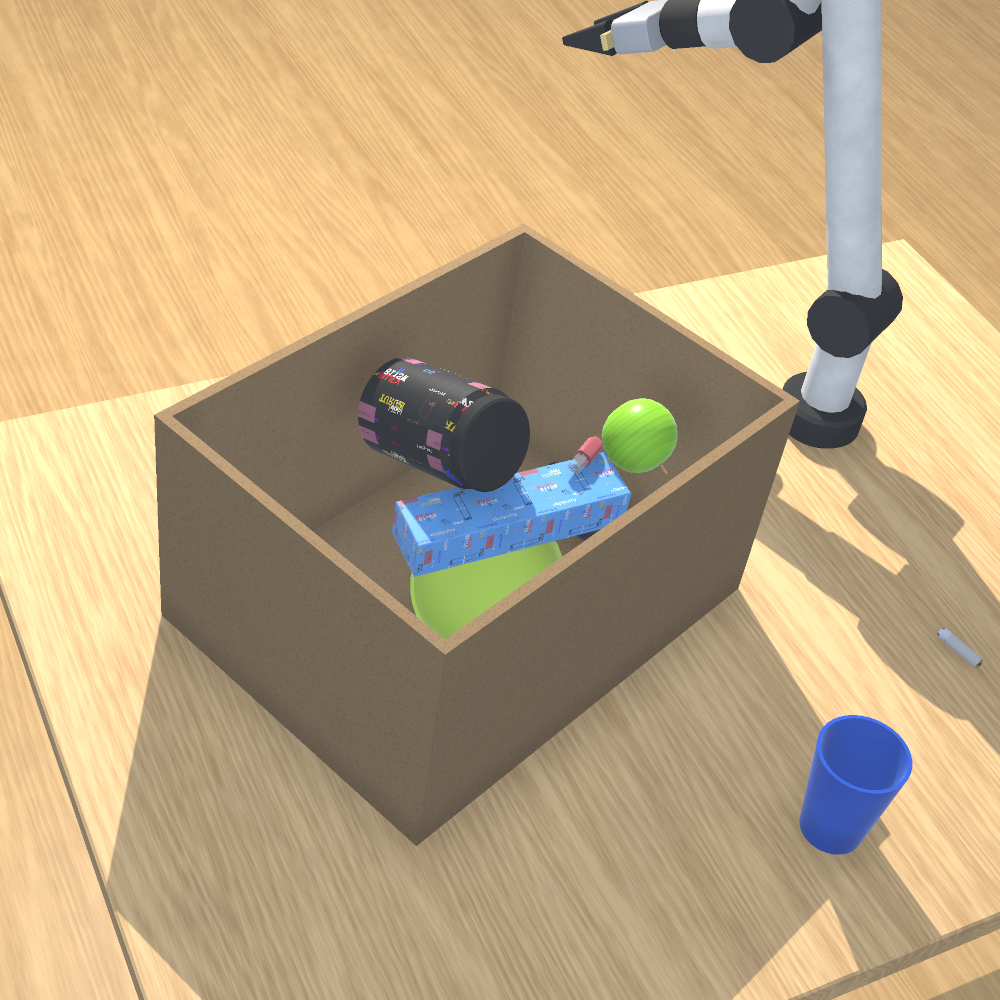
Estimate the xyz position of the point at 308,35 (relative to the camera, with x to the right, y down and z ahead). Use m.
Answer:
(-0.429, -1.040, 3.630)

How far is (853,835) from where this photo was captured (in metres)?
1.221

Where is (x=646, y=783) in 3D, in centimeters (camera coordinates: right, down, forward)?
(11.5, 22.2, 127.1)

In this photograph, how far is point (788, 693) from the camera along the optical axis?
1.355 m

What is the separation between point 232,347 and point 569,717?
167.6 centimetres

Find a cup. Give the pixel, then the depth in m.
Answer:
(861, 764), 1.245 m

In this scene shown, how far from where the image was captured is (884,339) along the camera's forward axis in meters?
1.726

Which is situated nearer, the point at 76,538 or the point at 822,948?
the point at 822,948

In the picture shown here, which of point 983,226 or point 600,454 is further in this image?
point 983,226

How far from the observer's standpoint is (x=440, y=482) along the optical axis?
1.482 meters

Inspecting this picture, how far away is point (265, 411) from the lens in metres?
1.266

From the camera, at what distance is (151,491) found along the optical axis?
143.3cm

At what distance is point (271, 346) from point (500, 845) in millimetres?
1758

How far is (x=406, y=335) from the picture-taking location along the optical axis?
1356 millimetres

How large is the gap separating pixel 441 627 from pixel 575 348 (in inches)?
11.00

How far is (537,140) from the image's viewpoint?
135.09 inches

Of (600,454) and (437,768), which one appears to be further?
(600,454)

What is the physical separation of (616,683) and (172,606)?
367mm

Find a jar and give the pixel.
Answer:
(444, 424)
